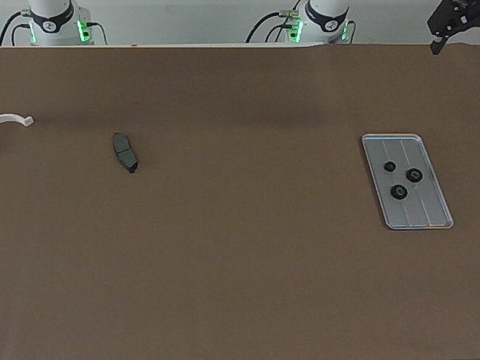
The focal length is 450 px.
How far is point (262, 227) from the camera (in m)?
0.938
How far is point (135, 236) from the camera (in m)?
0.920
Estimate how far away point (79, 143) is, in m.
1.053
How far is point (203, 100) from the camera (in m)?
1.137
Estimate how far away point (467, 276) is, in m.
0.886
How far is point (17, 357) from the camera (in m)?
0.784
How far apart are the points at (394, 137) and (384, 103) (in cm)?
10.7
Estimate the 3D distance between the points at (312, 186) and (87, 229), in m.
0.494
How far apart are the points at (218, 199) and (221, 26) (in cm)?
121.5
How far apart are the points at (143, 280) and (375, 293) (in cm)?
44.7
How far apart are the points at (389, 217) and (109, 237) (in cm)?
58.7
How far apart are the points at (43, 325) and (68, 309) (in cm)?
4.9
